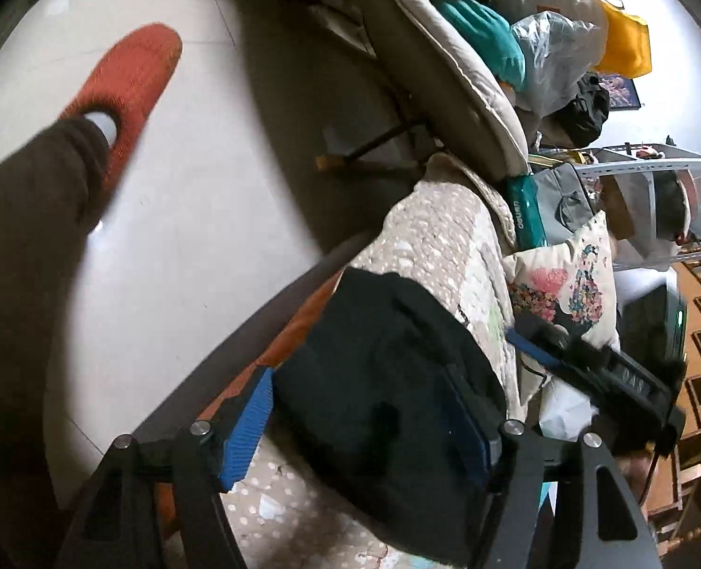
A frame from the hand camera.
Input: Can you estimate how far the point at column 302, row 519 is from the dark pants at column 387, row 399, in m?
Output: approximately 0.08 m
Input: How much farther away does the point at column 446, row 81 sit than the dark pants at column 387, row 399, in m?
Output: approximately 0.22 m
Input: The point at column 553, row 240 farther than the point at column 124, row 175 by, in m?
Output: approximately 0.41 m
